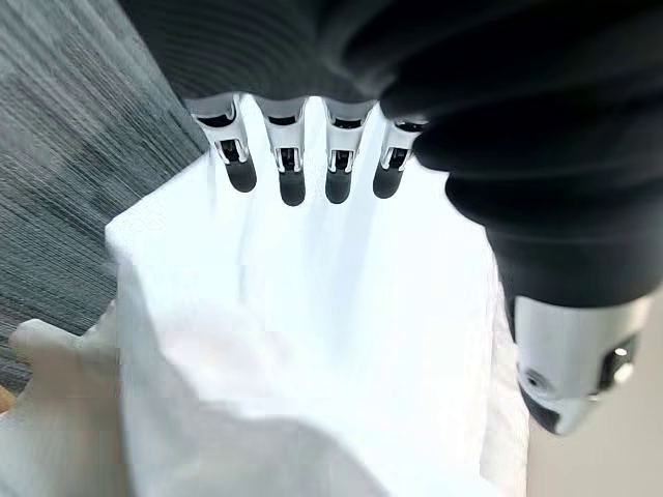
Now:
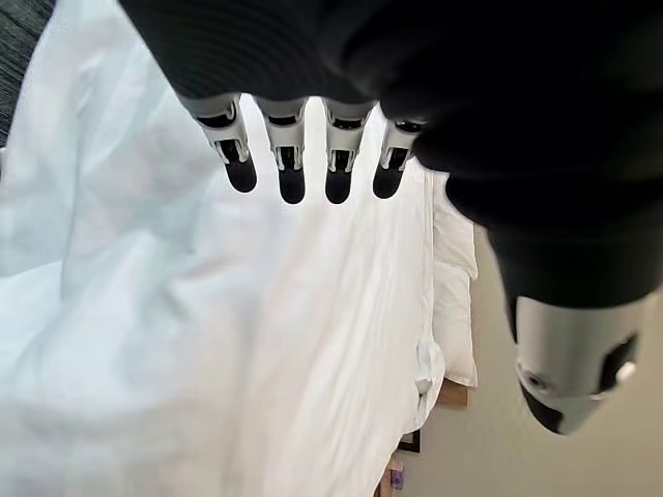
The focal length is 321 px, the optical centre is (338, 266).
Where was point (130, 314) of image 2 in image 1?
[217, 386]
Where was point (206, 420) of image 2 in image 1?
out of view
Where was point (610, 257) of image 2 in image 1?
on the gripper
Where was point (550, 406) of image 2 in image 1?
on the gripper
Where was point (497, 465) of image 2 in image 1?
out of view
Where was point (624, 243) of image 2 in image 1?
on the gripper
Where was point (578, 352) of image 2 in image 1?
on the gripper
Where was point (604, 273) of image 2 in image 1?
on the gripper
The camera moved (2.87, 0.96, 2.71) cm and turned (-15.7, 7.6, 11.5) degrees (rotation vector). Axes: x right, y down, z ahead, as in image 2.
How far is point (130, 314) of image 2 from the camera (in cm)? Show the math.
Match in image 1: (217, 386)
Lens distortion: small
Corrected for the turn = (217, 386) rotated by (15.7, -7.6, -11.5) degrees = (194, 322)
Shift in x = 194 - 130 = 64 px
Pixels from centre = 194 - 338 = -144 px
Depth = (focal length * move right - pixels from centre * move ahead) / shift = (321 * 2.87 - (-144) * 2.71) / 64 = (921.27 - (-390.24)) / 64 = 1311.51 / 64 = 20.5 cm
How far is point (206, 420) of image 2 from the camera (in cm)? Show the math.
Match in image 1: out of view, so can't triangulate
Estimated depth ≈ 21.7 cm
